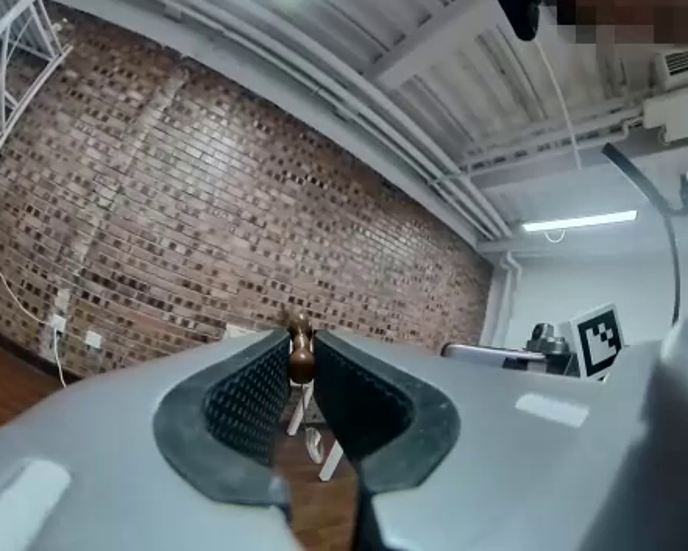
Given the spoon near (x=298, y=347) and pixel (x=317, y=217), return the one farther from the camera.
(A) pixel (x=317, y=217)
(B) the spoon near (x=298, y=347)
A
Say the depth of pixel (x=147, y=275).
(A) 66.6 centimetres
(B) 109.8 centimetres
B
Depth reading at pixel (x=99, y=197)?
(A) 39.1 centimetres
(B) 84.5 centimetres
B
